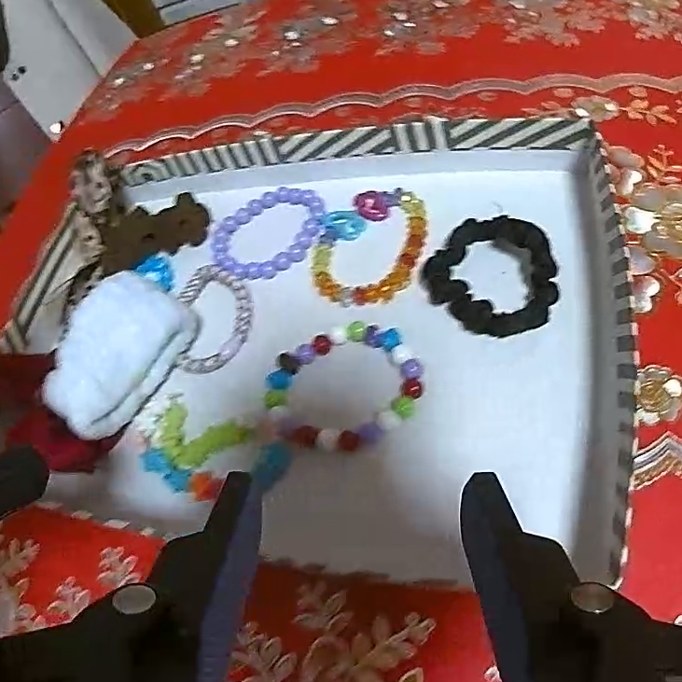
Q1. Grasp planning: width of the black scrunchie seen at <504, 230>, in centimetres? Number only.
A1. 6.0

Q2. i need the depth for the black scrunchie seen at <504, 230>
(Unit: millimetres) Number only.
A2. 267

